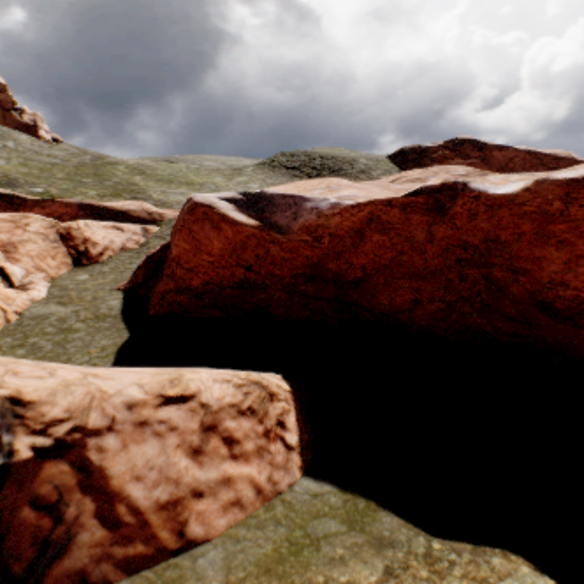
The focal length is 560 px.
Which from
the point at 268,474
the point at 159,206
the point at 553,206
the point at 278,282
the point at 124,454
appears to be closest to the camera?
the point at 124,454

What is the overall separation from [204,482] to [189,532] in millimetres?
1122

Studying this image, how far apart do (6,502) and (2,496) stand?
0.13 metres

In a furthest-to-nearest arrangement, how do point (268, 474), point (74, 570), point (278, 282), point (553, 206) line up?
point (278, 282) > point (553, 206) > point (268, 474) > point (74, 570)

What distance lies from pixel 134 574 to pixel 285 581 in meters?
3.13

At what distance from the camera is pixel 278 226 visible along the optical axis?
22.9 metres

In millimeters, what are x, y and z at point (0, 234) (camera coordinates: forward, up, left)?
(31928, 3413, 16002)

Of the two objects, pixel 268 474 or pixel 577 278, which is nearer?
pixel 268 474

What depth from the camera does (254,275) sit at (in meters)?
24.1

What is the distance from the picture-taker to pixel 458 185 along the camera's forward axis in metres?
19.3

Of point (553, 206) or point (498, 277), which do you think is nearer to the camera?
point (553, 206)

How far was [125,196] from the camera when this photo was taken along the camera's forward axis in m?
49.9

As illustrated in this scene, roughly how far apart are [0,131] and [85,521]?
227 ft

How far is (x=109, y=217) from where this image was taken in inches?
1578

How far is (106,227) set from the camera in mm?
36627

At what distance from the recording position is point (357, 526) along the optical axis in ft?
45.4

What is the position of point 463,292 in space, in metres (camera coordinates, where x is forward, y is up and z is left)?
(21.57, 0.09, -6.66)

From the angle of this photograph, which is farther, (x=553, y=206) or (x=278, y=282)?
(x=278, y=282)

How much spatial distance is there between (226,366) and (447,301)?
348 inches

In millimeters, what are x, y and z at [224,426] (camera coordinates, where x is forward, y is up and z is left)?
(15414, -3342, 1697)

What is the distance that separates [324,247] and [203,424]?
30.0 feet

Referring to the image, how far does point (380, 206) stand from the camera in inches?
798

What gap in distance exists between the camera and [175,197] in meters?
50.0
